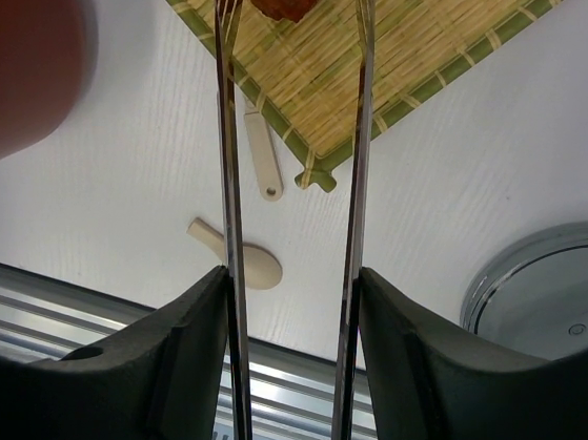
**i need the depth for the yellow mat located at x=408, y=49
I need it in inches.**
The depth is 8.6 in.

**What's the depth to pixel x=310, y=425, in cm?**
Maybe 37.2 cm.

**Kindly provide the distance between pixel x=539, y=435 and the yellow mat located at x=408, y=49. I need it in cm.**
Best guess: 21.0 cm.

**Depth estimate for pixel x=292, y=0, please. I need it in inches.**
Looks like 7.9 in.

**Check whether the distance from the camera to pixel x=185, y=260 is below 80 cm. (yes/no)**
yes

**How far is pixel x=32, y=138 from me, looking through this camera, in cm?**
That's 22.7 cm.

